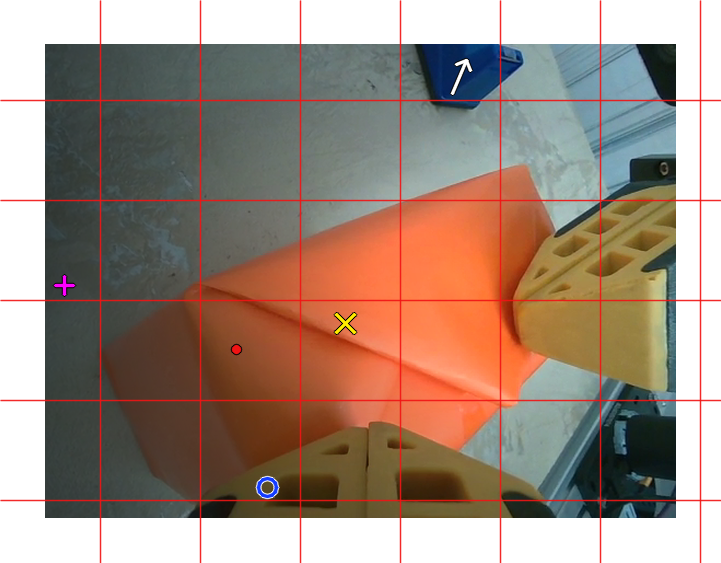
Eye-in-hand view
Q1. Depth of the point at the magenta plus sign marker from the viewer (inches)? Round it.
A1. 8 in.

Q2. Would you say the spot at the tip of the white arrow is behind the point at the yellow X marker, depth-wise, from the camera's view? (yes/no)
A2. Yes.

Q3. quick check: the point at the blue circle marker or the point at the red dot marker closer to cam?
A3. The point at the blue circle marker.

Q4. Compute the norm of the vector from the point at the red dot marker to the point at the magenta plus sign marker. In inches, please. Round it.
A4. 6 in.

